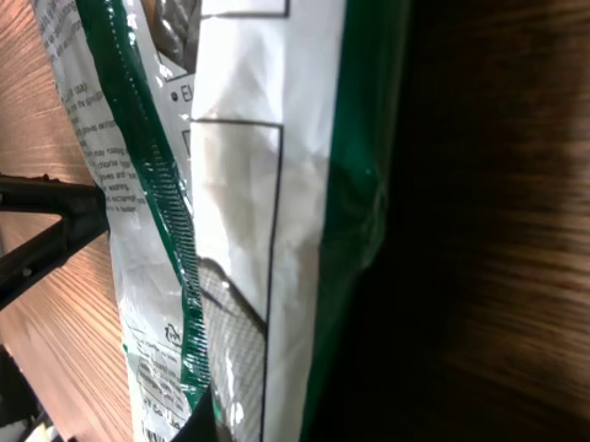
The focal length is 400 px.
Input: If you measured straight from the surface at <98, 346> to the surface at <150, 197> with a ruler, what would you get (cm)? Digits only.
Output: 15.3
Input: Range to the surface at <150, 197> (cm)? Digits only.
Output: 10.6
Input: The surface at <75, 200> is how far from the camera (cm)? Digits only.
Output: 13.1
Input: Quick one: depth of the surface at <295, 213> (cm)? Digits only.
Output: 5.1
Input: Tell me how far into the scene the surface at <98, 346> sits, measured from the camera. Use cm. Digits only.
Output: 21.7
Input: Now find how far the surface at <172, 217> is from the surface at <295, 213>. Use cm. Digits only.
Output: 6.0
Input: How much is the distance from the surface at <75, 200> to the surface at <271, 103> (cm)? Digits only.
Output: 11.0
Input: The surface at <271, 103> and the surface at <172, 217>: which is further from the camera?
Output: surface at <172, 217>
